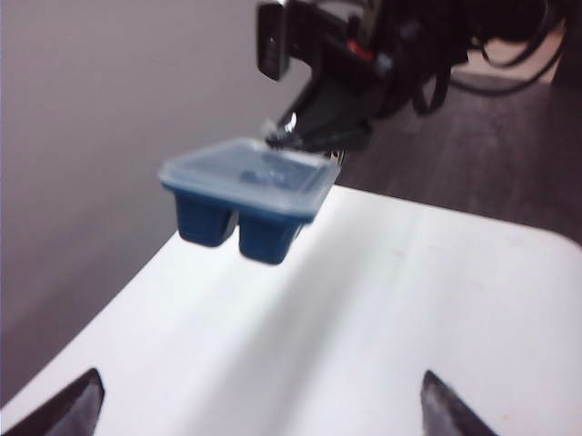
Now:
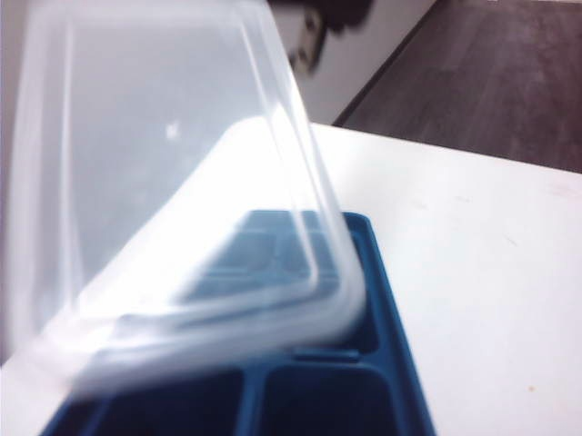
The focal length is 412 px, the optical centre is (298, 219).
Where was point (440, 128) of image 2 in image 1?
[405, 185]
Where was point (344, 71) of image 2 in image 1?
hidden
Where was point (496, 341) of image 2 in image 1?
[468, 374]
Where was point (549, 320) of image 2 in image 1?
[513, 355]
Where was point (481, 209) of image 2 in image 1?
[449, 257]
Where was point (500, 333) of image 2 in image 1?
[472, 368]
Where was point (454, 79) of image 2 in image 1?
[416, 141]
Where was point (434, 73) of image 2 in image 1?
[397, 134]
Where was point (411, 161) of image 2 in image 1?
[386, 213]
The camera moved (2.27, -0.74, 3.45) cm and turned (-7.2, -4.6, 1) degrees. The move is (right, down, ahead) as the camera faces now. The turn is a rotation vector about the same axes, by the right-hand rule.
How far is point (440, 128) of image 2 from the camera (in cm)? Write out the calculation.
Same point in image 1: (405, 185)
Lens distortion: small
With the camera's turn undone = (405, 185) rotated by (7.2, 4.6, -1) degrees = (443, 128)
Shift in x = 443 - 440 = 3 px, too small to triangulate
Depth by eye: about 184.6 cm
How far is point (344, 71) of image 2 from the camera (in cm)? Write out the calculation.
Same point in image 1: hidden, so can't triangulate
Depth by eye: about 172.3 cm
